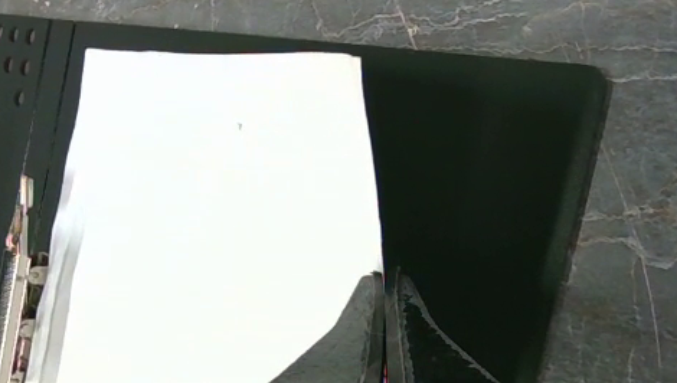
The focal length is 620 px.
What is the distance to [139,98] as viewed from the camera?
0.848ft

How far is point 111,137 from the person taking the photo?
265 millimetres

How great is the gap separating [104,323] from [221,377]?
6.5 cm

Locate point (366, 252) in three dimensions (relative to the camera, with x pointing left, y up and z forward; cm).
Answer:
(-0.9, -1.9, 19.0)

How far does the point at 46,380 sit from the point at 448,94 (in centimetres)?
21.3

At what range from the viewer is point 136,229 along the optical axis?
0.820 feet

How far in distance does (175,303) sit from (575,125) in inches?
6.13

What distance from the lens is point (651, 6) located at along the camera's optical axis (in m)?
0.150

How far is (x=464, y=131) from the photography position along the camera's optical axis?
0.175 metres

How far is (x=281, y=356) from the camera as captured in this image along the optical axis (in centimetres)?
20.5

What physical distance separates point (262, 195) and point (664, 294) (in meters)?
0.129

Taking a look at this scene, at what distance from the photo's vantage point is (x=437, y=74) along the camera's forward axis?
0.598ft

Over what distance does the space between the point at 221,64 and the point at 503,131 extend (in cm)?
11.3

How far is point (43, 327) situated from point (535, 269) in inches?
8.53

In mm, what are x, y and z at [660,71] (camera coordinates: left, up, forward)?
(-79, 30, 147)

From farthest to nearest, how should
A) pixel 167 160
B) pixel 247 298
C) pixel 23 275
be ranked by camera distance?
pixel 23 275 > pixel 167 160 > pixel 247 298

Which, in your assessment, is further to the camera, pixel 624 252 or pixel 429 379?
pixel 624 252

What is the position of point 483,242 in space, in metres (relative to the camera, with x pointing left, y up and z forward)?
(-0.040, -0.014, 0.169)

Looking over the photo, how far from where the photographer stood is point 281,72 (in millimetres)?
216

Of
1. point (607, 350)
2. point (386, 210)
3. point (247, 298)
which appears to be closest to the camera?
point (607, 350)

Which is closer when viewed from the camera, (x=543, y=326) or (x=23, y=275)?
(x=543, y=326)

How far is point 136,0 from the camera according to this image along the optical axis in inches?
10.59

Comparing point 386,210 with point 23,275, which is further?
point 23,275
